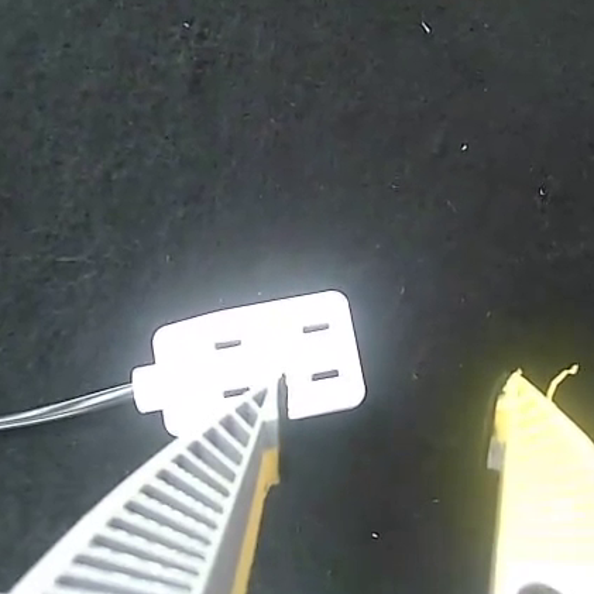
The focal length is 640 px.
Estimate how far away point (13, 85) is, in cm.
19.1
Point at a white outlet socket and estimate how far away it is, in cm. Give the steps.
Location: (260, 360)
Opposite edges: (132, 387), (357, 346)
Span in pixels = sqrt((357 - 132)^2 + (387 - 346)^2) = 229 px
Physical span: about 6.0 cm
Distance from the camera = focal length * physical span / span in pixels = 640 * 6.0 / 229 = 16.8 cm
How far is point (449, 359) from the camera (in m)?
0.187
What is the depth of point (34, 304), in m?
0.178
